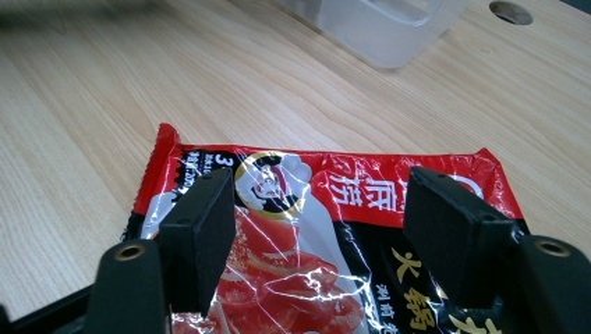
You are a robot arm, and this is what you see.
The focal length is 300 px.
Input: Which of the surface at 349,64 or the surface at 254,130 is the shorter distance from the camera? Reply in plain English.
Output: The surface at 254,130 is nearer the lens.
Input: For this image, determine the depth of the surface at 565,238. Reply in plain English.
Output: It's about 7.6 inches away.
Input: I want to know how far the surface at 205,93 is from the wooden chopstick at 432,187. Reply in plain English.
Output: There isn't a wooden chopstick in this view.
